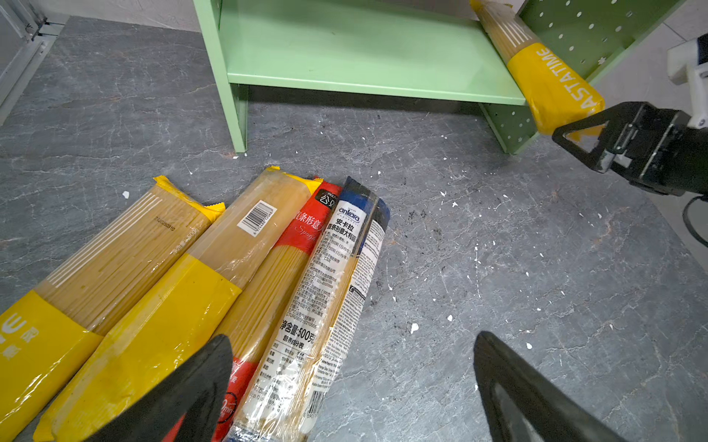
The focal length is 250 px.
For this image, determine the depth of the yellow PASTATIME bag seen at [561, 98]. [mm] 323
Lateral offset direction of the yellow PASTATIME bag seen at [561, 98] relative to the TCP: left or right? right
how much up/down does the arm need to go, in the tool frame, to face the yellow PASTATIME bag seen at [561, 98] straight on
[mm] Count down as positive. -64
